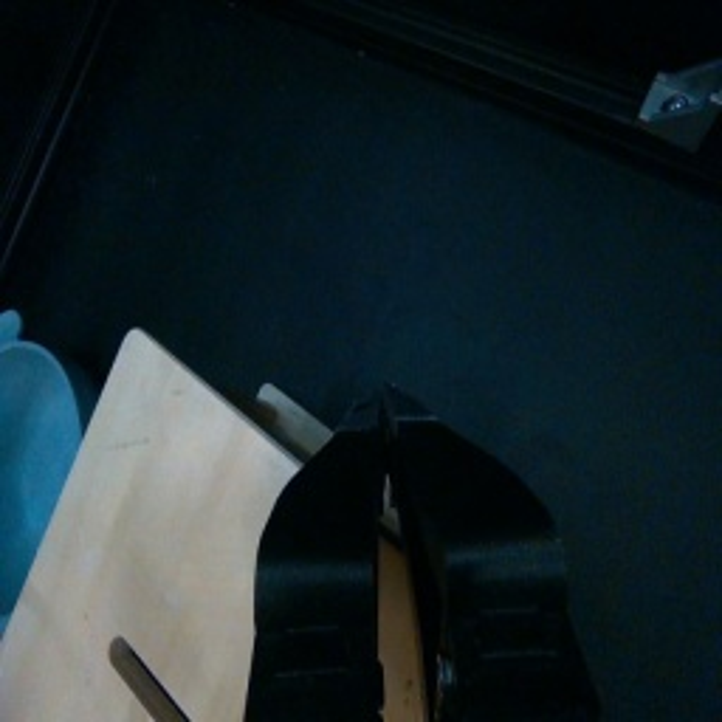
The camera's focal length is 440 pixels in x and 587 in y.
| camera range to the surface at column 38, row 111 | 14 inches |
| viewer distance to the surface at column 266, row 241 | 11 inches |
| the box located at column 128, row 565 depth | 6 inches |
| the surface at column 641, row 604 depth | 7 inches |
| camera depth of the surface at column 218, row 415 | 6 inches |
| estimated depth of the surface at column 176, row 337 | 11 inches |
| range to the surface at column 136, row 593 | 6 inches |
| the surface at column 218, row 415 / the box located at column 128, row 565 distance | 2 inches |
